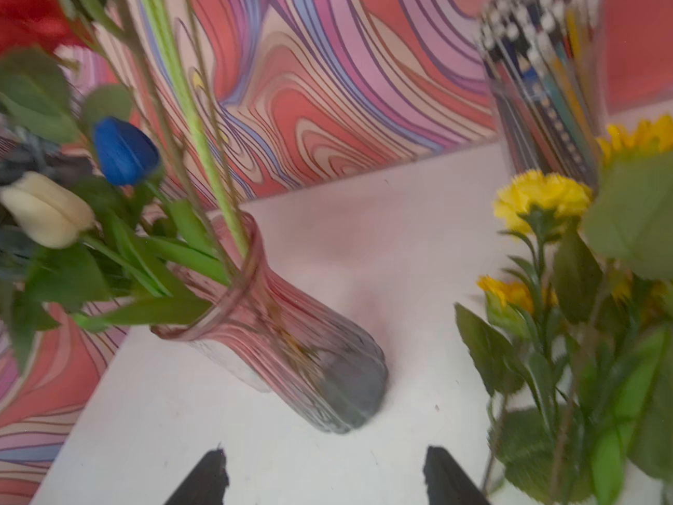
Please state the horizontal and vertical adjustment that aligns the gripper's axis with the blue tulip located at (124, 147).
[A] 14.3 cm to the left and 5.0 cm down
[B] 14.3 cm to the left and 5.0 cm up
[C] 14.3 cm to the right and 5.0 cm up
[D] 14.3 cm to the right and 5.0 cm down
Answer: B
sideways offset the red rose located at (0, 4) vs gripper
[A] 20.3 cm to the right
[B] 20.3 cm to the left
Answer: B
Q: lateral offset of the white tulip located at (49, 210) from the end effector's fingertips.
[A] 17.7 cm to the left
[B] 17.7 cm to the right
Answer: A
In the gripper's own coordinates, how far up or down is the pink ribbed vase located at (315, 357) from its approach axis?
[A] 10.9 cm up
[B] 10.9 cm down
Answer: B
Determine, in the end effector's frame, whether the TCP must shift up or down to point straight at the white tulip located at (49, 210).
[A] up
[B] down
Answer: A
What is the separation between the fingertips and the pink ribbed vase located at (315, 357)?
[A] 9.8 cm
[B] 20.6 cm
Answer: B
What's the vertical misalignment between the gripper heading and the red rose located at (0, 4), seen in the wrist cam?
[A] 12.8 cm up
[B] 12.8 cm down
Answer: A
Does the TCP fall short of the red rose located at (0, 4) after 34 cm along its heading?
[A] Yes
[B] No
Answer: B
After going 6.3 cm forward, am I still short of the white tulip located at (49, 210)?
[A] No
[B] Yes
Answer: B
